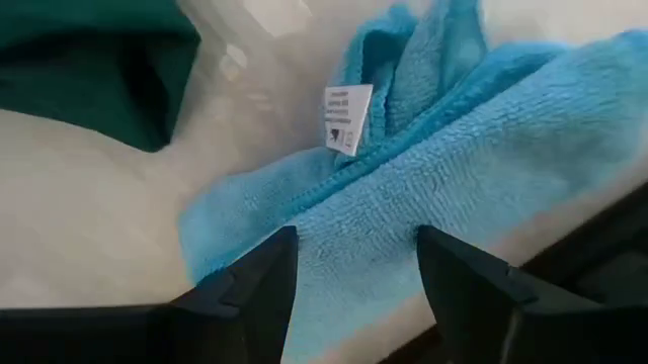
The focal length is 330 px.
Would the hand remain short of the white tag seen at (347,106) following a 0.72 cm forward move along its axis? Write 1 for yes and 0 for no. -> 1
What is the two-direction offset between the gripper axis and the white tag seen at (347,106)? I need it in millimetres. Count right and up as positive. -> (-3, 41)
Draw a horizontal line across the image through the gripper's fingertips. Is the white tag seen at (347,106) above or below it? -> above
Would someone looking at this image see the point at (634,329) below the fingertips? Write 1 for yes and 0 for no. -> 1
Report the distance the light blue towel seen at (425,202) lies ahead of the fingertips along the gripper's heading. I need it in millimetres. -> 7
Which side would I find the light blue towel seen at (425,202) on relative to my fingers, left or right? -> right
